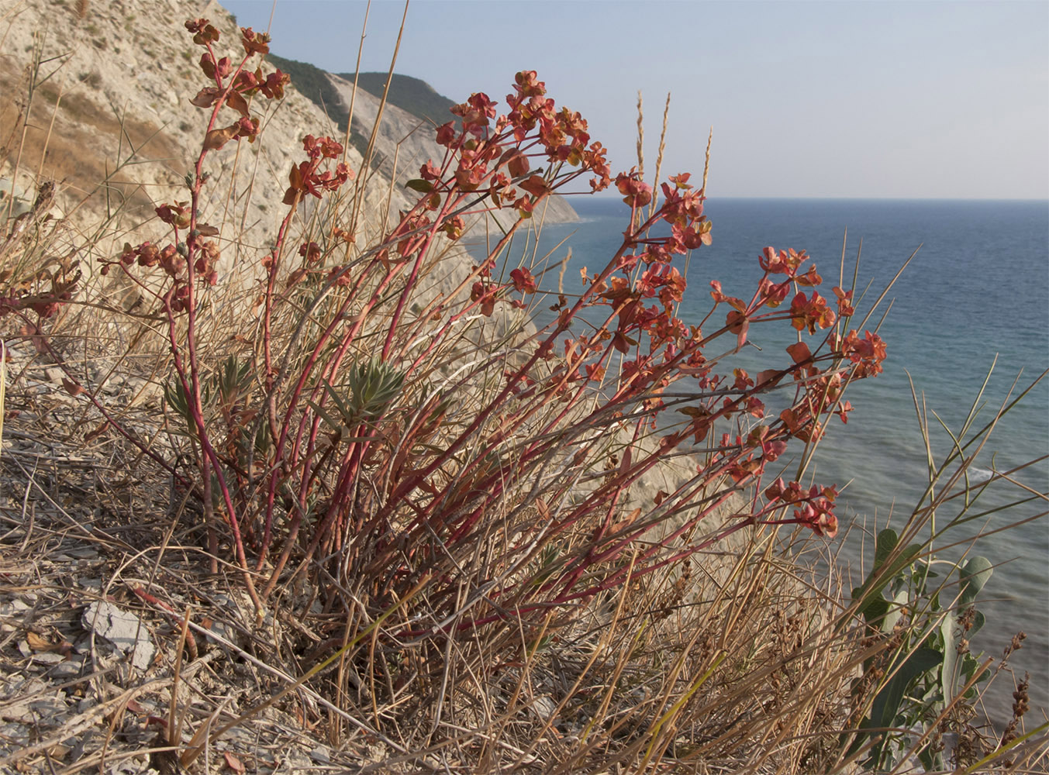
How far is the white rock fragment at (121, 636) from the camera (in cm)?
43.0
